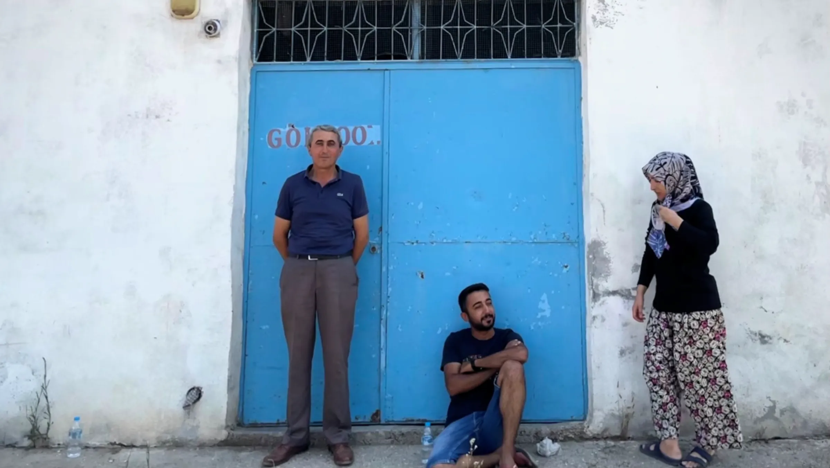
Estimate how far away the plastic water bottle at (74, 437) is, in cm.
350.6
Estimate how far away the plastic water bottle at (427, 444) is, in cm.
341.4
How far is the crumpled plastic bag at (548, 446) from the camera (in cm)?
330.7
